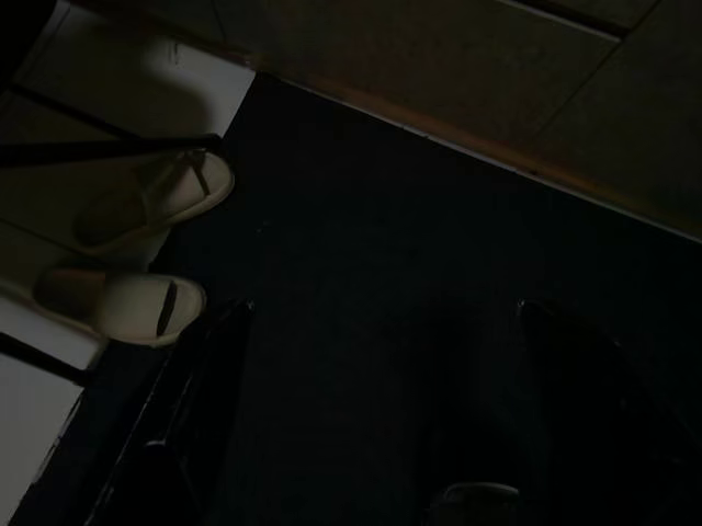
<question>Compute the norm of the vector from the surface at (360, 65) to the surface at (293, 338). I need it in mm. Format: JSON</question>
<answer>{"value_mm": 416}</answer>
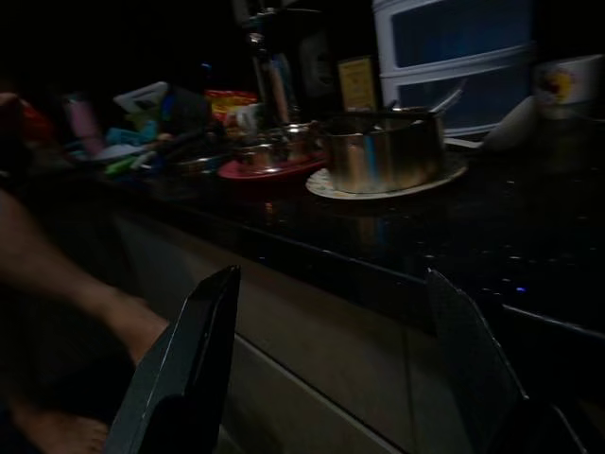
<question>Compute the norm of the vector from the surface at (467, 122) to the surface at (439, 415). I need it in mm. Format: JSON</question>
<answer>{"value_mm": 431}</answer>
